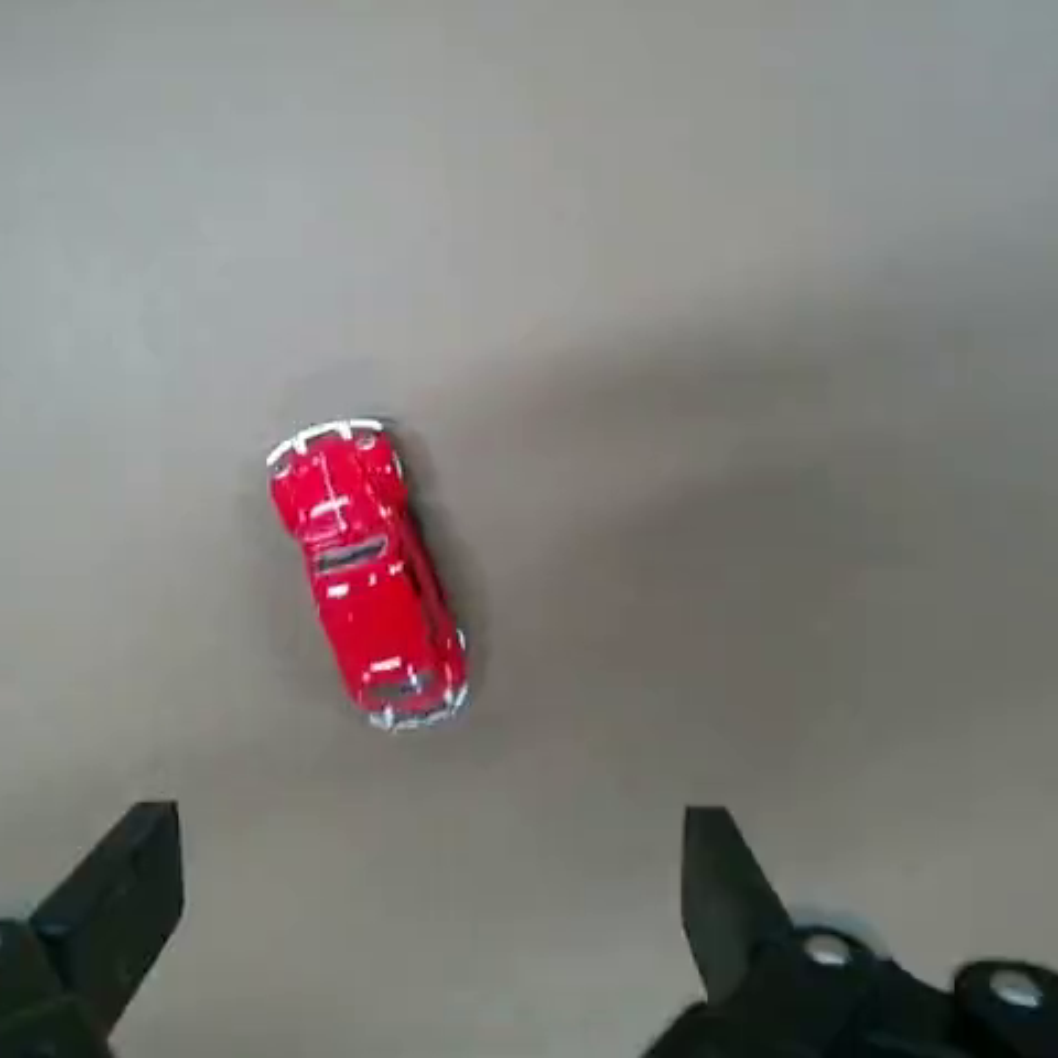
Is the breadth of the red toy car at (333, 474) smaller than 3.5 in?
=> yes
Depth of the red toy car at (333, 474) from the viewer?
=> approximately 29.2 cm
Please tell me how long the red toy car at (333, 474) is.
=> approximately 11.7 cm
